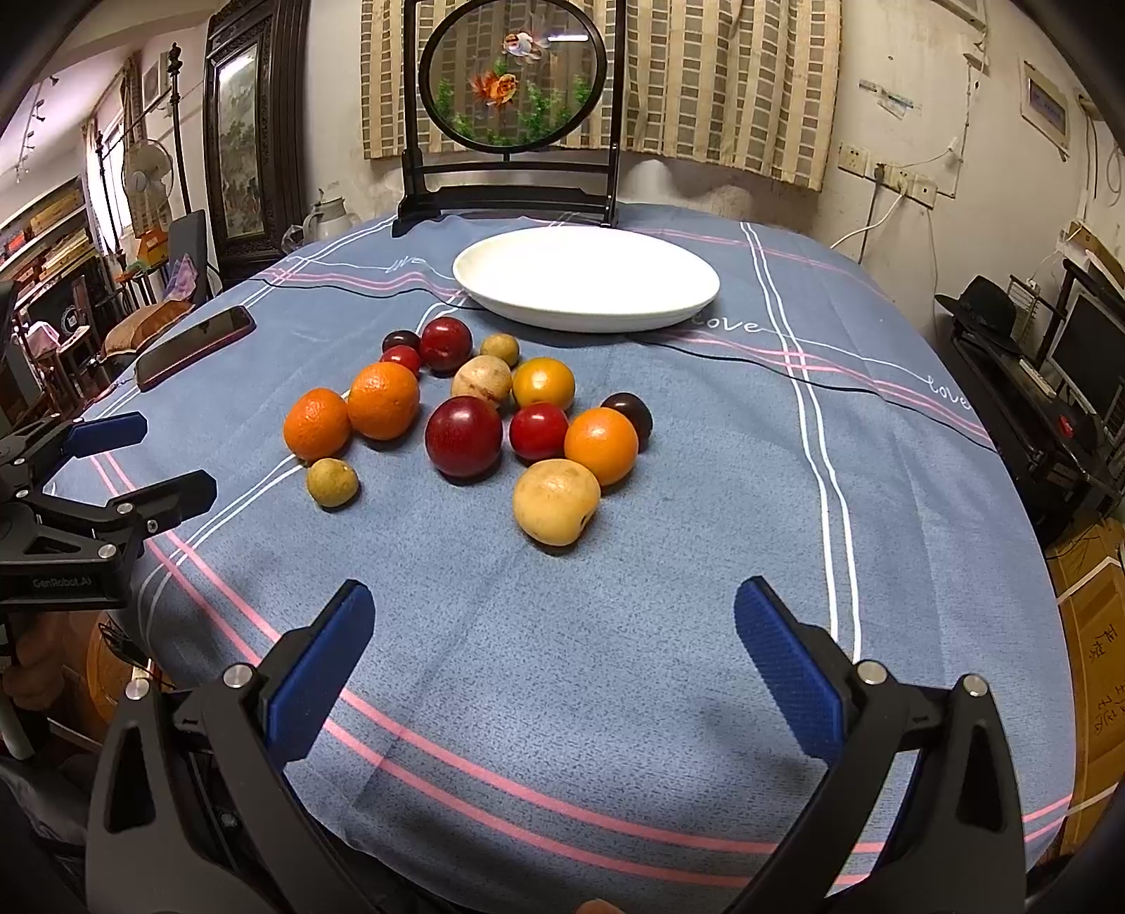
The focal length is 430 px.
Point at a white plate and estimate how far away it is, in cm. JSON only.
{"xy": [556, 277], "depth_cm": 42.0}
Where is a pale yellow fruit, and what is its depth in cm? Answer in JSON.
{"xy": [556, 496], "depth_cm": 18.1}
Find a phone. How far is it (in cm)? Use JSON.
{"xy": [228, 325], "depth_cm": 36.9}
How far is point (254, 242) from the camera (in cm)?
129.0
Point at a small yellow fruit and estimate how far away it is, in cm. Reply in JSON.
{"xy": [486, 379], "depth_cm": 24.1}
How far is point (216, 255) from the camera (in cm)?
139.4
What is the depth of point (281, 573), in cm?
16.9
